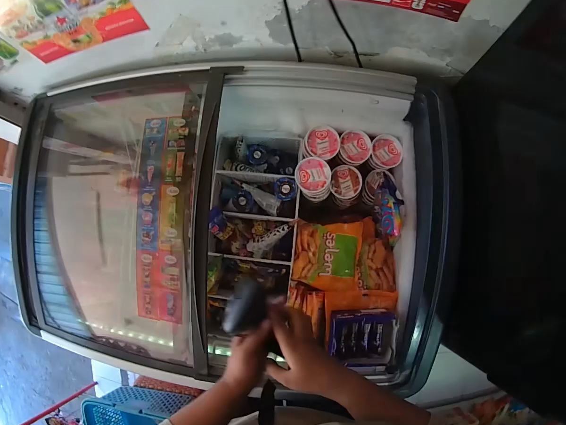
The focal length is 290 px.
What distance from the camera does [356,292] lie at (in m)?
0.593

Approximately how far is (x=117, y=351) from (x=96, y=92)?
657 millimetres

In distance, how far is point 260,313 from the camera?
394mm

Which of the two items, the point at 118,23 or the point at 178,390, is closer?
the point at 118,23

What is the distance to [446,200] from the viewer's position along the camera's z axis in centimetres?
48.7

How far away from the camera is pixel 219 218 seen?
2.096ft

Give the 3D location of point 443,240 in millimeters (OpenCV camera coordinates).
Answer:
(306, 50, 486)

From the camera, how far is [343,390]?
33.9 centimetres

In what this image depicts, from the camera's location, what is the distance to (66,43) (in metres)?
0.386

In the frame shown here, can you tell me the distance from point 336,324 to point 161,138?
1.629 feet

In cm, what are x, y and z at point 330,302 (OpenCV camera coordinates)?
(10.3, 19.0, 58.8)

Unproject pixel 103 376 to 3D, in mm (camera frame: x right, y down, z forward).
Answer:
(-1010, 943, 1223)

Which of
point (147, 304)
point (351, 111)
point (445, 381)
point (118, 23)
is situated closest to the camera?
point (118, 23)

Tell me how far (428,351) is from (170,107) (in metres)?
0.951

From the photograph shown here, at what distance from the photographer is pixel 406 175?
575mm

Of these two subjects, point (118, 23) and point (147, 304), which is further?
point (147, 304)

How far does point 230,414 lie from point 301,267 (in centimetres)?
34.4

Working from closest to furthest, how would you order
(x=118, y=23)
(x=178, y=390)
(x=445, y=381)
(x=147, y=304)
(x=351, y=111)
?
(x=118, y=23)
(x=147, y=304)
(x=351, y=111)
(x=178, y=390)
(x=445, y=381)

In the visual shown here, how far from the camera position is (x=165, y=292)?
49.5 cm

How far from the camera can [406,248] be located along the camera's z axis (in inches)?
22.02

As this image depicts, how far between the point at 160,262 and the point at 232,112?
361 mm

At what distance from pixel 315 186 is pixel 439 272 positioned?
30.5 centimetres
